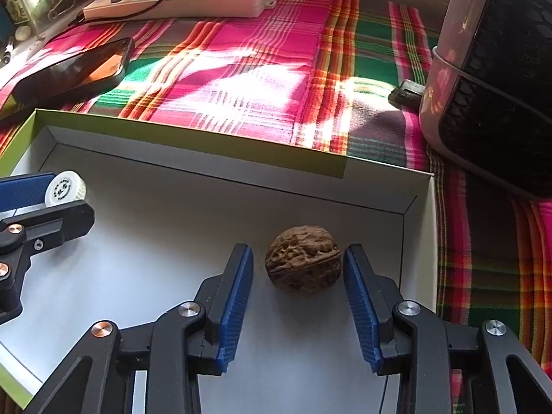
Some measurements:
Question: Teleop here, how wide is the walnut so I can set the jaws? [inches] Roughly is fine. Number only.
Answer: 1

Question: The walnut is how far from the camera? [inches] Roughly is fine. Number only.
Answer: 4

